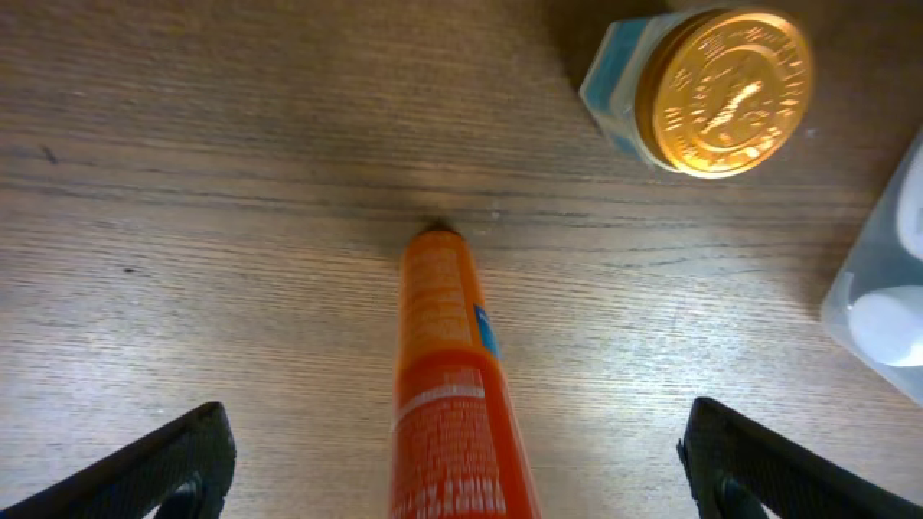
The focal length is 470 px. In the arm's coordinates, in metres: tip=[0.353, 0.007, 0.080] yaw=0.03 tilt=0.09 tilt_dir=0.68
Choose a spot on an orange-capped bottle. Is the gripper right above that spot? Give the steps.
Orange-capped bottle: pixel (459, 475)
Spot straight below the gripper: (458, 425)
Error right in the image ≈ -0.001 m
Error up in the image ≈ 0.005 m (as if seen from straight overhead; perspective puts the point's pixel below the landing spot)
Image right, in the arm's axes = (cos(yaw), sin(yaw)) = (cos(0.03), sin(0.03)) = (1.000, 0.030)
Image up, in the arm's axes = (-sin(yaw), cos(yaw)) = (-0.030, 1.000)
Move = error right × image right + error up × image up = -0.001 × (1.000, 0.030) + 0.005 × (-0.030, 1.000) = (-0.001, 0.005) m
Target = tip + move = (0.353, 0.007) + (-0.001, 0.005) = (0.352, 0.012) m
Length of the move = √((-0.001)² + 0.005²) = 0.005 m
Lined up (within 0.02 m)? 0.005 < 0.02, so yes
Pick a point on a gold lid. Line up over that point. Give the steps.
Gold lid: pixel (726, 84)
Spot straight below the gripper: (458, 425)
Error right in the image ≈ 0.066 m
Error up in the image ≈ 0.064 m
Image right, in the arm's axes = (cos(yaw), sin(yaw)) = (cos(0.03), sin(0.03)) = (1.000, 0.030)
Image up, in the arm's axes = (-sin(yaw), cos(yaw)) = (-0.030, 1.000)
Move = error right × image right + error up × image up = 0.066 × (1.000, 0.030) + 0.064 × (-0.030, 1.000) = (0.064, 0.066) m
Target = tip + move = (0.353, 0.007) + (0.064, 0.066) = (0.417, 0.073) m
Length of the move = √(0.064² + 0.066²) = 0.092 m
Lined up before moving (within 0.02 m)? 0.092 ≥ 0.02, so no
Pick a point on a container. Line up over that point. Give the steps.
Container: pixel (873, 303)
Spot straight below the gripper: (458, 425)
Error right in the image ≈ 0.162 m
Error up in the image ≈ -0.015 m (as if seen from straight overhead; perspective puts the point's pixel above the landing spot)
Image right, in the arm's axes = (cos(yaw), sin(yaw)) = (cos(0.03), sin(0.03)) = (1.000, 0.030)
Image up, in the arm's axes = (-sin(yaw), cos(yaw)) = (-0.030, 1.000)
Move = error right × image right + error up × image up = 0.162 × (1.000, 0.030) + (-0.015) × (-0.030, 1.000) = (0.162, -0.010) m
Target = tip + move = (0.353, 0.007) + (0.162, -0.010) = (0.515, -0.003) m
Length of the move = √(0.162² + (-0.010)²) = 0.162 m
Lined up before moving (within 0.02 m)? 0.162 ≥ 0.02, so no
